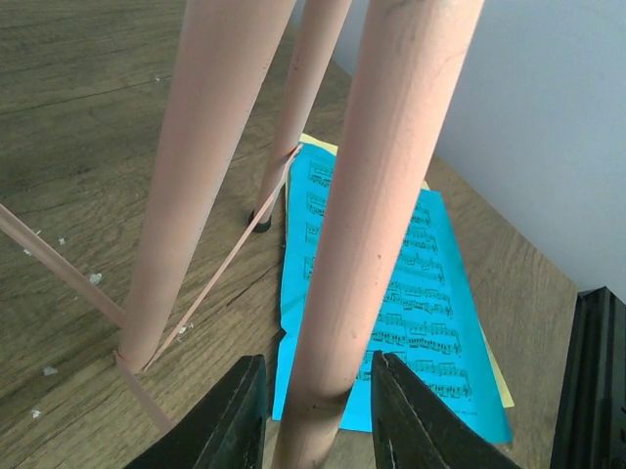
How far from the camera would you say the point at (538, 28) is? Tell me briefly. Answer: 48.2cm from the camera.
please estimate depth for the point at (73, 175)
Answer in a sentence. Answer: That's 29.5cm.
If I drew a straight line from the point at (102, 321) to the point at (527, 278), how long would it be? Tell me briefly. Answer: Around 48.7cm.
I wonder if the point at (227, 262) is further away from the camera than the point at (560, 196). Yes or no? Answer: no
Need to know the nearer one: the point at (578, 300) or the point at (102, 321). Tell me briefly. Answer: Looks like the point at (102, 321).
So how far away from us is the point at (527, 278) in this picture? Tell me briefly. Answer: Maybe 50.0cm.
